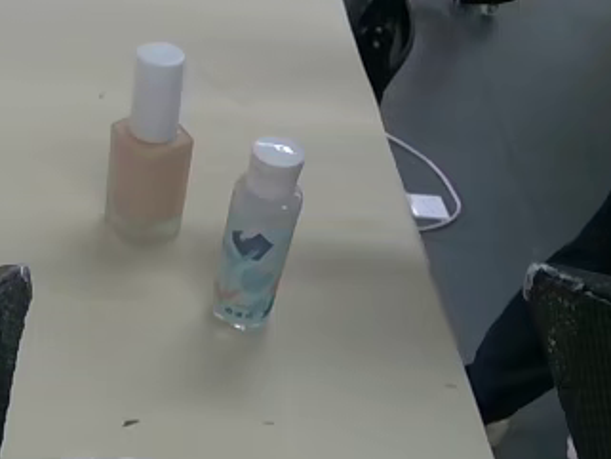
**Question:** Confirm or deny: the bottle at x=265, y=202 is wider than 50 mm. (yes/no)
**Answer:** No.

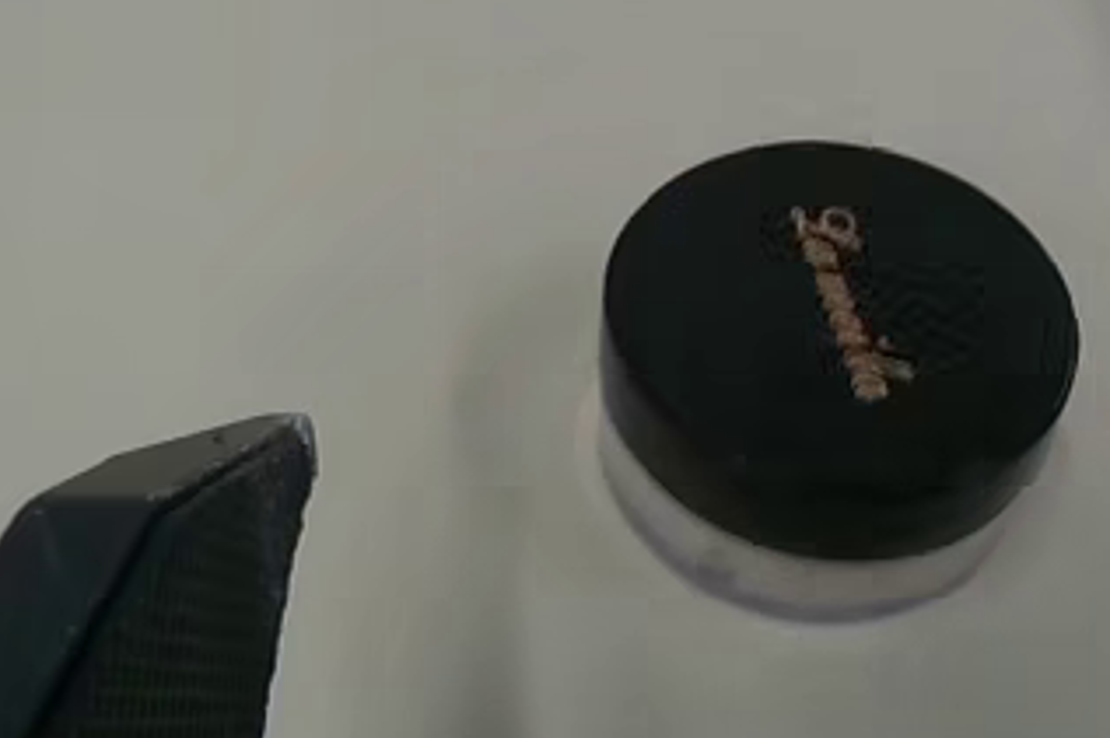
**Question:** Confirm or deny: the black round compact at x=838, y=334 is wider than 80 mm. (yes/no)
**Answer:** No.

